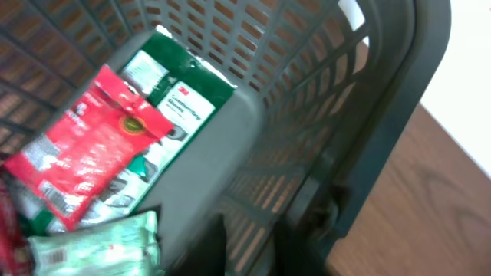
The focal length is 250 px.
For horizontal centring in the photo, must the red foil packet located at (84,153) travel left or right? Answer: Right.
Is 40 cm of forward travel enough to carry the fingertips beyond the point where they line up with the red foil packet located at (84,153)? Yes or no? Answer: Yes.
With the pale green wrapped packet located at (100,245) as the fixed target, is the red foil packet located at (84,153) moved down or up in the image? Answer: Down.
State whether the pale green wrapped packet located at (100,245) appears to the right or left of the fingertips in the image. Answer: Left.
